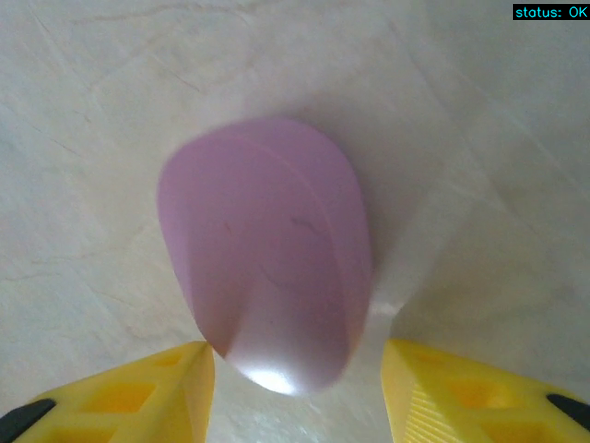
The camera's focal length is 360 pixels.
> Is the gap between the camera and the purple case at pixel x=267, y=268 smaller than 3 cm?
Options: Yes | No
No
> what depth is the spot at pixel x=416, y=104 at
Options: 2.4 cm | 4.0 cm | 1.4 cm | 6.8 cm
6.8 cm
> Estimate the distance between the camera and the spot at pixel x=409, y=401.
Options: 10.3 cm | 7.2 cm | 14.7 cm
7.2 cm
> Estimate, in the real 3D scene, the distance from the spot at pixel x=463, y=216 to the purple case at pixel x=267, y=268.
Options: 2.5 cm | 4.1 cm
4.1 cm
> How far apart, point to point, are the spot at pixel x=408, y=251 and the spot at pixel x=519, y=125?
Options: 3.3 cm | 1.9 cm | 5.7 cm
3.3 cm
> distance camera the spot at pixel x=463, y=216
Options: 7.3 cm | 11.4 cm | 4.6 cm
7.3 cm
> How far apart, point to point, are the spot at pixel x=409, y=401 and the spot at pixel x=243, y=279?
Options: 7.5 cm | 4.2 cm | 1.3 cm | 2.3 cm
4.2 cm
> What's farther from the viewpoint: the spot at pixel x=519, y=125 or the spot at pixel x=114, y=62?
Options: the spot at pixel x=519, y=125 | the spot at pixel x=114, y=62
the spot at pixel x=114, y=62
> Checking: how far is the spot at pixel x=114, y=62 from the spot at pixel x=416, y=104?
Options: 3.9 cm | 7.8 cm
7.8 cm
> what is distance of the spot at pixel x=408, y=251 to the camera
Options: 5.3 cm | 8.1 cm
8.1 cm
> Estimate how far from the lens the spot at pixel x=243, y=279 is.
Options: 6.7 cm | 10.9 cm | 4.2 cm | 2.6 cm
6.7 cm
